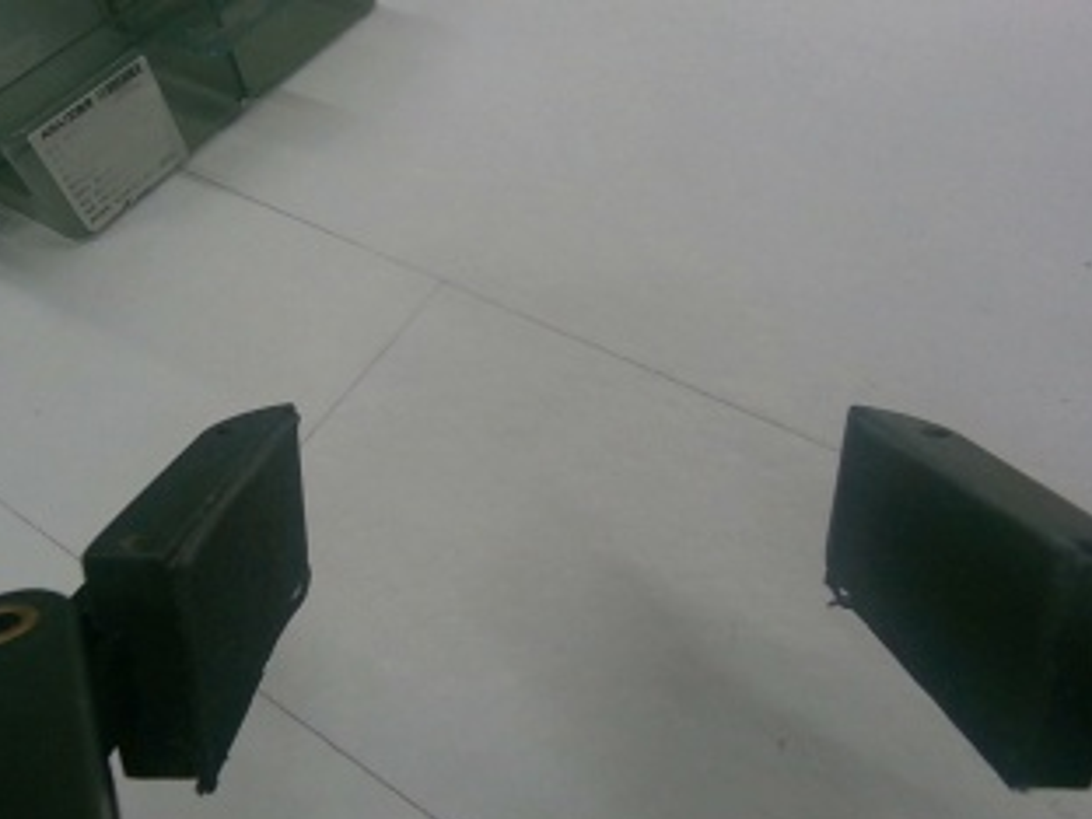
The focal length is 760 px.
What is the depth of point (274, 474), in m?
0.086
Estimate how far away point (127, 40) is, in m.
0.176
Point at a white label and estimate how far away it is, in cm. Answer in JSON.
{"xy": [106, 145], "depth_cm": 18.2}
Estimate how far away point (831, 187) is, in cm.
18.8
